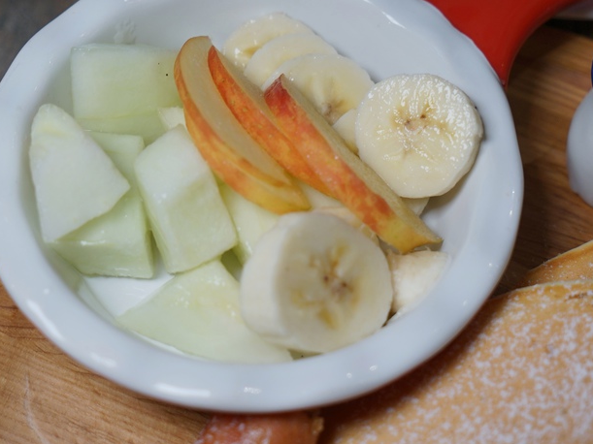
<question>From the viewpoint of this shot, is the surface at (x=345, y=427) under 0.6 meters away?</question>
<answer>Yes.</answer>
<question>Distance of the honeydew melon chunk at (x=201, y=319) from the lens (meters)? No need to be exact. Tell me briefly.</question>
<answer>Approximately 0.27 meters.</answer>
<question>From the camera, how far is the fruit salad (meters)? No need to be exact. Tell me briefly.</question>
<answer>0.27 meters.</answer>
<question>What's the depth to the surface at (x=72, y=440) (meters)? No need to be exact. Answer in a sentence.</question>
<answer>Its depth is about 0.28 meters.</answer>
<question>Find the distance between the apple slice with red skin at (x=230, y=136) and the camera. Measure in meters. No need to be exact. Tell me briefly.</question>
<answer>Looks like 0.27 meters.</answer>
